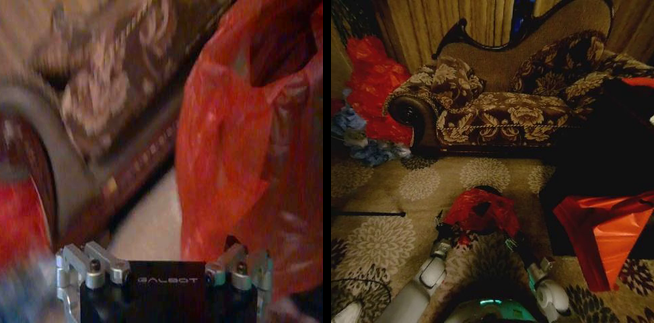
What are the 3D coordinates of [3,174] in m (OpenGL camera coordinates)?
(-0.546, -0.034, -0.724)

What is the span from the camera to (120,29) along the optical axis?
27.73 inches

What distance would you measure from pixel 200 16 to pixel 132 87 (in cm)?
27.5

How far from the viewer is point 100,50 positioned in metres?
0.706

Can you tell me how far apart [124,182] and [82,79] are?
12.20 inches

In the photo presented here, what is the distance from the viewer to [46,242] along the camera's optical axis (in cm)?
83.9

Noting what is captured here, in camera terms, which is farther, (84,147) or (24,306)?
(24,306)

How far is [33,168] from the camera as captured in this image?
2.449ft

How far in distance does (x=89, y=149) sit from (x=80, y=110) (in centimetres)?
9.9

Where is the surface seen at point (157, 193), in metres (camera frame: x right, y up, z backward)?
(-0.016, -0.096, -0.880)

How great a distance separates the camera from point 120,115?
711 millimetres

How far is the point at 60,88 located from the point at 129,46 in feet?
1.027

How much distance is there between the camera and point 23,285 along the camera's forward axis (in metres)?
0.853

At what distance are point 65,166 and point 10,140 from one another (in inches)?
7.41

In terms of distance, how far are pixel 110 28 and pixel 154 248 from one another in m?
0.557

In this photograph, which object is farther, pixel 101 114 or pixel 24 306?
pixel 24 306

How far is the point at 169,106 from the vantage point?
0.835 metres

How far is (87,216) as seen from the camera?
82.3cm

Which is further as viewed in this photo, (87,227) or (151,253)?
(87,227)

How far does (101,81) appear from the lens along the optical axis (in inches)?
27.21

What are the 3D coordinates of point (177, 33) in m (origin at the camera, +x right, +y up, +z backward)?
(0.049, 0.305, -0.705)
